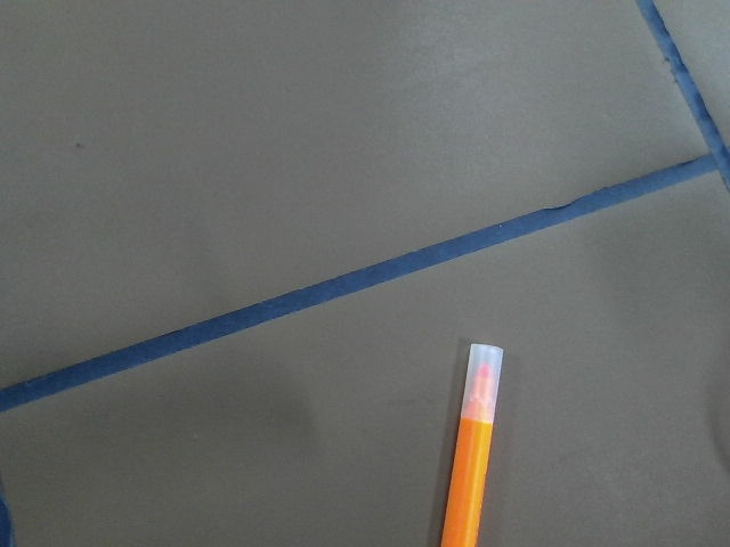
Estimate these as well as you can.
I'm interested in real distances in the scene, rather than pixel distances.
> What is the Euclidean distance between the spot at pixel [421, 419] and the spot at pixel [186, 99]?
Best guess: 20 cm.
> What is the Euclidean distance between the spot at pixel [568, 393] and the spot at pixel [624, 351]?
Best guess: 4 cm.
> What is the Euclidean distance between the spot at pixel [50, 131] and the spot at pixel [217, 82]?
Best guess: 9 cm.
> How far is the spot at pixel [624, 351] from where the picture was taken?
Maybe 27 cm.
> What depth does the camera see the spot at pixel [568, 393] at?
Its depth is about 27 cm.
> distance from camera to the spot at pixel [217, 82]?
Looks like 28 cm.
